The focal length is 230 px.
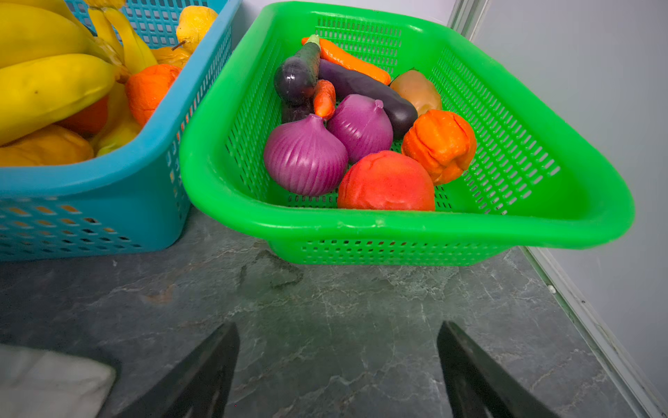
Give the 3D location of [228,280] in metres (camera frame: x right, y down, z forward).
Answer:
(-0.082, 0.056, 0.177)

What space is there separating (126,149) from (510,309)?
267 millimetres

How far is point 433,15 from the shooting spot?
1.250 ft

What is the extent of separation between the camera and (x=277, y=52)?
288 mm

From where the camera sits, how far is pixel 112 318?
15.4 cm

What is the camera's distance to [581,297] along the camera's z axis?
238mm

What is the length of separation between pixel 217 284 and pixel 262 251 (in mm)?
39

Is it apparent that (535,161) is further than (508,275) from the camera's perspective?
No

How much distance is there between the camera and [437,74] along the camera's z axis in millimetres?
333

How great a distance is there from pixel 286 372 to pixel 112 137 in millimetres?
231

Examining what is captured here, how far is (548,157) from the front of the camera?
6.95 inches

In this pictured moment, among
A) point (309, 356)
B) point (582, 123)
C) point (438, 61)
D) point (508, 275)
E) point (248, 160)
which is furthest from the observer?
point (438, 61)

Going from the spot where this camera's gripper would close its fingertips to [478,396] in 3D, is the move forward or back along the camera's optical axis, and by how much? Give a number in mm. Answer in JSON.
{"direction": "back", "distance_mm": 24}

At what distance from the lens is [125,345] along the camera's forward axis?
146 millimetres

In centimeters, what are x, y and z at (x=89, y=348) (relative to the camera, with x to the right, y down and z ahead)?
(-15.1, 8.4, 14.3)

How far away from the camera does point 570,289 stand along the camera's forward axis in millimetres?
239

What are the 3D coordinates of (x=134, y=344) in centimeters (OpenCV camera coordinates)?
(-12.7, 8.4, 14.6)

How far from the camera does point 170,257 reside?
0.603 feet

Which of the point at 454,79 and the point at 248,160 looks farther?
the point at 454,79

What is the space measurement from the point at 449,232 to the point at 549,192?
0.412 ft

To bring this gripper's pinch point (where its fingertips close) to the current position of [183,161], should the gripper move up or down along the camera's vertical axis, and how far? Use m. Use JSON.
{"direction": "up", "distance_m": 0.068}

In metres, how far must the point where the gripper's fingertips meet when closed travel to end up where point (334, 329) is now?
0.078

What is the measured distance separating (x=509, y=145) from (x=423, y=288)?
14.0cm

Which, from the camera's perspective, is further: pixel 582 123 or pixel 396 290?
pixel 582 123

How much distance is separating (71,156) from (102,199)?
86 millimetres

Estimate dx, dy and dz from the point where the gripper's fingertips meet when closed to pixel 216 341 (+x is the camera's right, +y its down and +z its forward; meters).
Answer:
(-0.040, -0.006, -0.016)

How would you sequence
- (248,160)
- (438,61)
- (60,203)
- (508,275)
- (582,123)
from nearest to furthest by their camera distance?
(60,203) < (248,160) < (508,275) < (582,123) < (438,61)
